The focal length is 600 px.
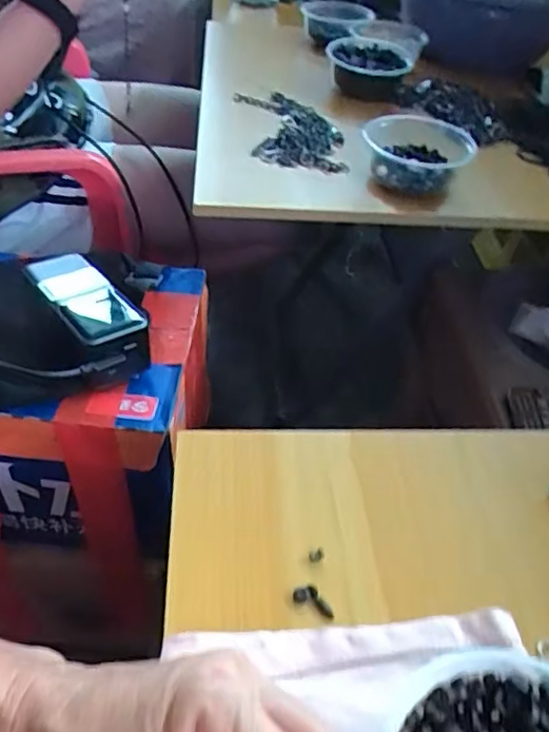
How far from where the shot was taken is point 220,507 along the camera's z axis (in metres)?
0.395

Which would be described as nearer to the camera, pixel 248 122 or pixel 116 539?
pixel 116 539

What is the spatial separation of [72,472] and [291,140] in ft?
1.335

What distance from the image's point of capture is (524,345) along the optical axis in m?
0.680

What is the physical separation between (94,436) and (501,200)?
18.41 inches

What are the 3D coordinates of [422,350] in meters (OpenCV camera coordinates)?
(0.218, -0.023, 0.891)

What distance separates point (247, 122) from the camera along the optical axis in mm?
779

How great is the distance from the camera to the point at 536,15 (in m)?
0.716

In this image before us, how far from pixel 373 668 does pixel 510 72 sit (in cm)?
77.7

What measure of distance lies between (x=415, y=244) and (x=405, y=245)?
15 mm

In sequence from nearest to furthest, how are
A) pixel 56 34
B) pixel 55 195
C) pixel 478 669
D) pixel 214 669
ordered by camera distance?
pixel 214 669
pixel 478 669
pixel 56 34
pixel 55 195

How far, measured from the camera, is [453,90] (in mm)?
763

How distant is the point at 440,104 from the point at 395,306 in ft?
0.933

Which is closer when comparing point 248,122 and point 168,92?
point 248,122

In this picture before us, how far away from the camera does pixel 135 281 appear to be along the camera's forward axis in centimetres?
54.2

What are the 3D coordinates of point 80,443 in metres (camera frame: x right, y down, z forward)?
(-0.149, 0.060, 0.463)

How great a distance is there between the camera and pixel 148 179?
83.5 centimetres

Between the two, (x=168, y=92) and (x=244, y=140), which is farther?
(x=168, y=92)

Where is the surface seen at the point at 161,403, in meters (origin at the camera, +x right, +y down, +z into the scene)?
(-0.086, 0.029, 0.461)

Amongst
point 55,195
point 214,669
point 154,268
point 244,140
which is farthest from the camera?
point 244,140

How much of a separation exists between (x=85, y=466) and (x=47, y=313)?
12.5cm

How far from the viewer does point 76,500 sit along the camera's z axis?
1.721ft

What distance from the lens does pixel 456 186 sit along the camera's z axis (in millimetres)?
615
